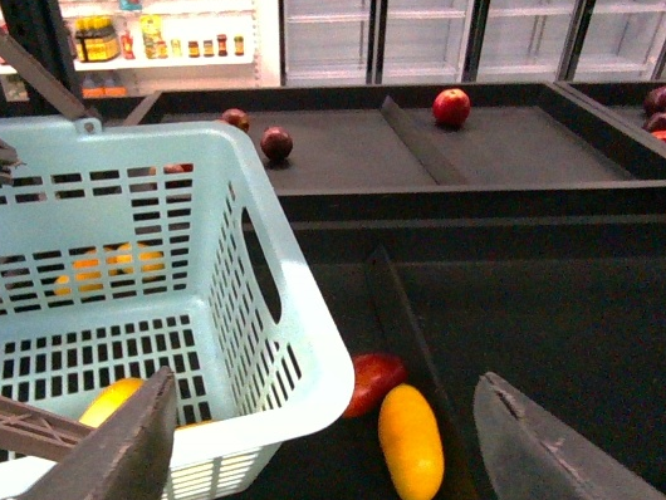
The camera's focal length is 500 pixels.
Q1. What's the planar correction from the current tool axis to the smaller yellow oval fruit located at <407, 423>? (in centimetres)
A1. right by 11.5 cm; down by 31.1 cm

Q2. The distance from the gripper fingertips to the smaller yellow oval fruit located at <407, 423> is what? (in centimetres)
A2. 43.7 cm

